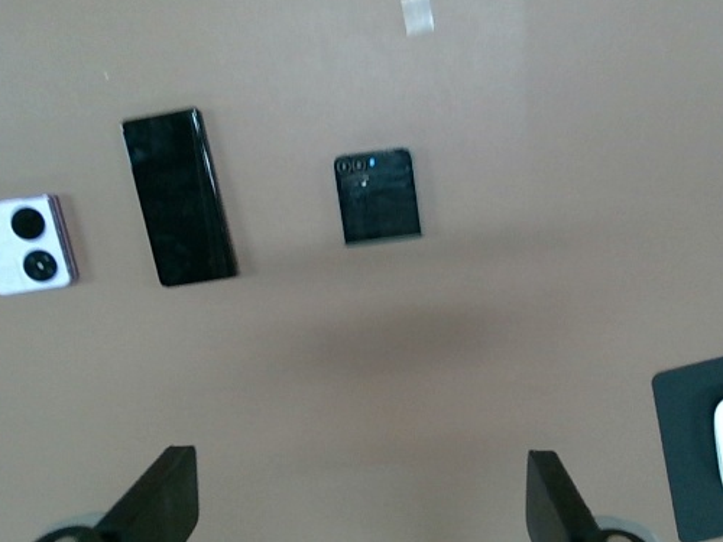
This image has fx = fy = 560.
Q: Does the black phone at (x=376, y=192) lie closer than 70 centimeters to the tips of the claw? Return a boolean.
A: true
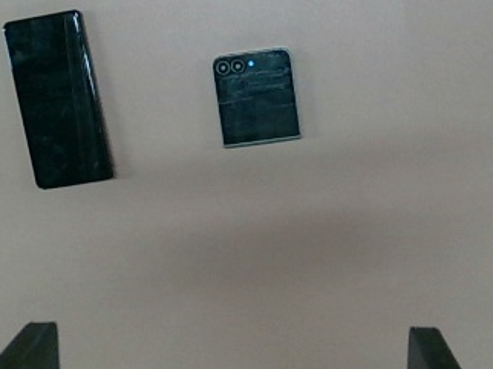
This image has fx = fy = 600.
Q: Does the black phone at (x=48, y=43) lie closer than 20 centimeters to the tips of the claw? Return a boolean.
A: false
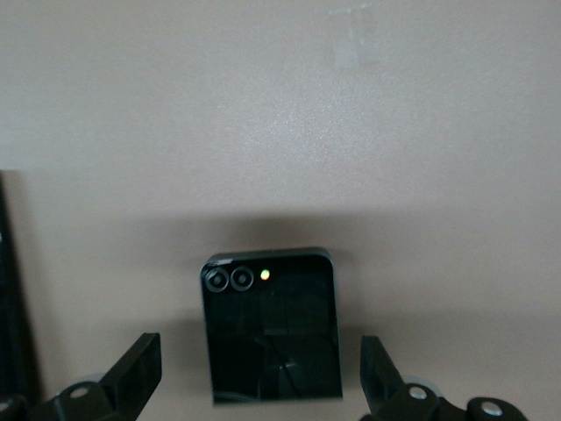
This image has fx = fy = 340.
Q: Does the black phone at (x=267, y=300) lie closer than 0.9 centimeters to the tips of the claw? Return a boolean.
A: false
